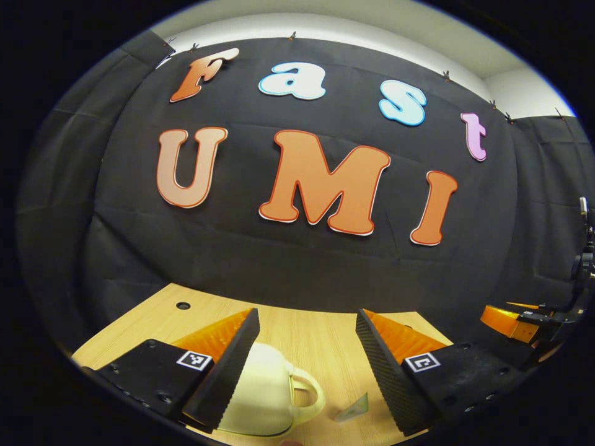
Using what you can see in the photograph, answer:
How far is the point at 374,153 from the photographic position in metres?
0.589

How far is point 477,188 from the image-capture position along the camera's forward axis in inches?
24.05

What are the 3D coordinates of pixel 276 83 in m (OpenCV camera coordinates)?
(-0.085, -0.570, 0.546)

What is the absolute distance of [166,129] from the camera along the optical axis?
582 millimetres

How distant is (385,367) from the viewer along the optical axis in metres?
0.073

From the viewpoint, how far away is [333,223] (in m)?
0.624

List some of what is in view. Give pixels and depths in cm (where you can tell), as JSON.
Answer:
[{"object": "suitcase", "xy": [261, 390]}, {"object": "wooden table", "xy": [310, 337], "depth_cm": 57.4}]

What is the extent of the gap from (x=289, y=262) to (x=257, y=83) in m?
0.758

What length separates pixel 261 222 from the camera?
64.2 cm

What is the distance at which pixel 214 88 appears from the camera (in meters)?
0.556

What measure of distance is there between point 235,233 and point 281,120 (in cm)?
45.7

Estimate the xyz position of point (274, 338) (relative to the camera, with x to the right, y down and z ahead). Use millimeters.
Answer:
(-84, 434, 552)

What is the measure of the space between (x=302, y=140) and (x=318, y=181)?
0.164m

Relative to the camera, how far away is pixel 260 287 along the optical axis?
2.249 feet

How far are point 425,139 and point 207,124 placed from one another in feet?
2.664
